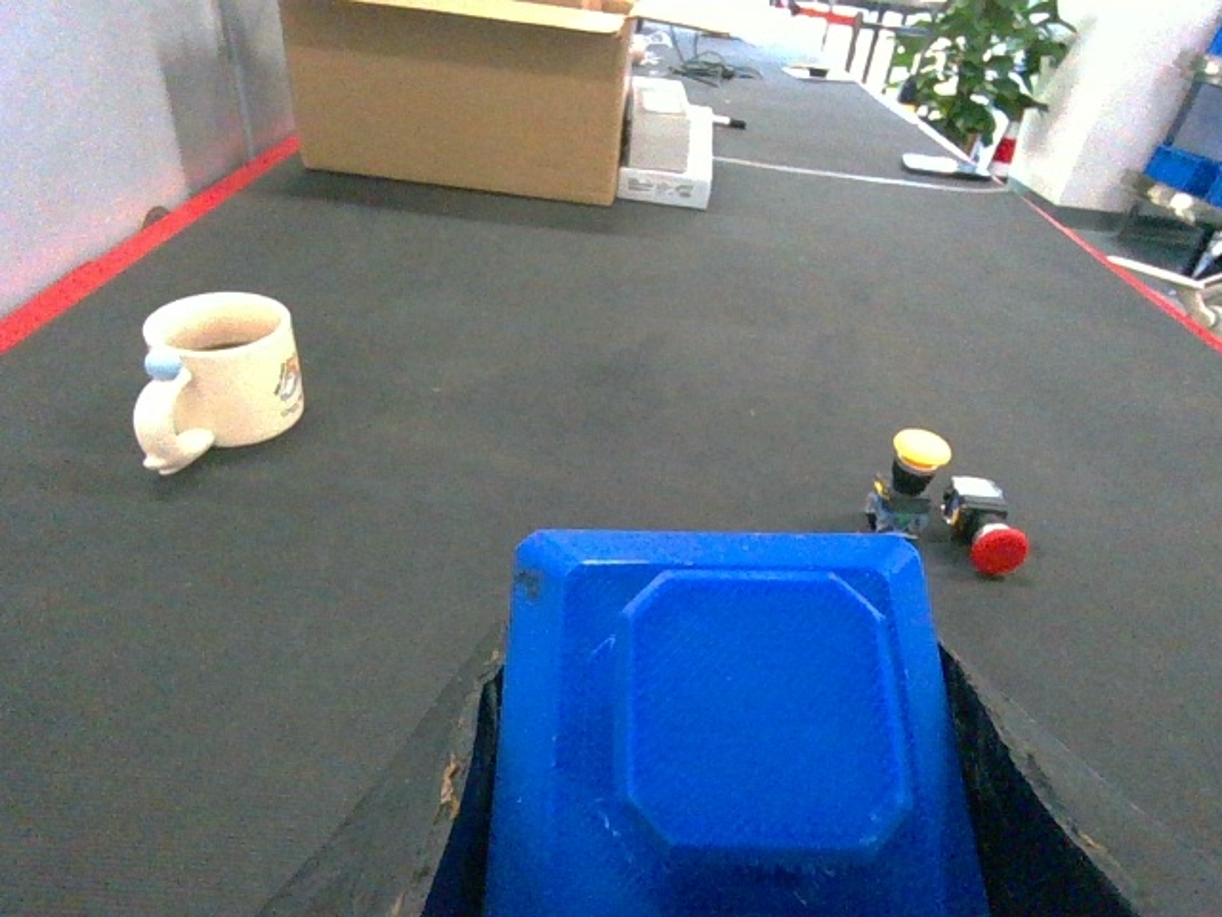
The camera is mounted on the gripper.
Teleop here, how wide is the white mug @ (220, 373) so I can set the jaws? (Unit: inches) 4.4 in.
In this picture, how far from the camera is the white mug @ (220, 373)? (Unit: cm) 53.8 cm.
